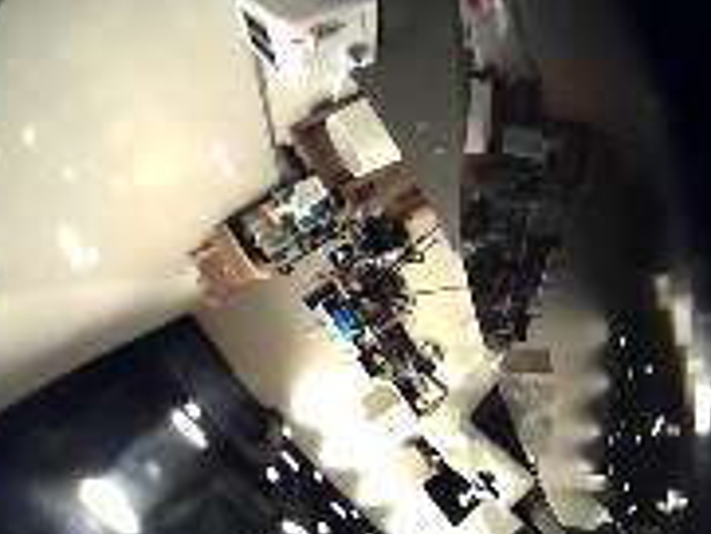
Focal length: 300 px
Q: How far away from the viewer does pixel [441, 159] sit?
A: ~581 mm
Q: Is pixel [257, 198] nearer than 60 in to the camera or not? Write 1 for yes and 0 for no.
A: 0
